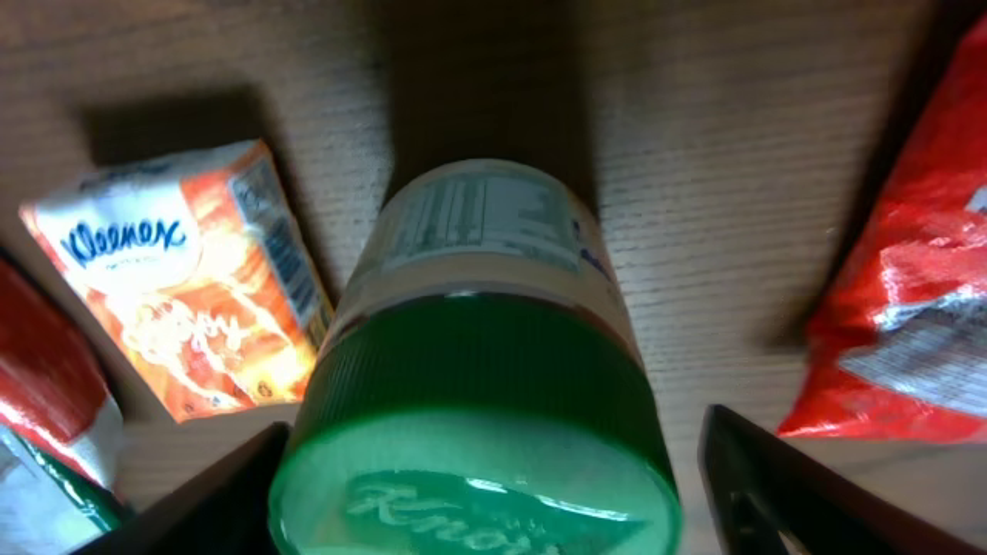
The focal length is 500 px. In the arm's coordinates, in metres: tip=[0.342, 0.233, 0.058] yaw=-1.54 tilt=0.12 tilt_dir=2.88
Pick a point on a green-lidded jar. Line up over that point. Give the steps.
Green-lidded jar: at (478, 446)
Where the gripper would land: (498, 274)
Offset right in the picture ≈ 0.000 m
Offset up in the picture ≈ 0.026 m (measured in the arm's xy plane; from this camera angle, the point appears below the landing spot)
Picture right, in the arm's axes = (cos(yaw), sin(yaw)) = (cos(-1.54), sin(-1.54)) = (0.031, -1.000)
Picture up, in the arm's axes = (-sin(yaw), cos(yaw)) = (1.000, 0.031)
Move = offset right * picture right + offset up * picture up = 0.000 * (0.031, -1.000) + 0.026 * (1.000, 0.031) = (0.026, 0.001) m
Target = tip + move = (0.342, 0.233) + (0.026, 0.001) = (0.368, 0.234) m
Length of the move = sqrt(0.026^2 + 0.001^2) = 0.026 m
Already lined up (within 0.02 m)? 0.026 >= 0.02, so no
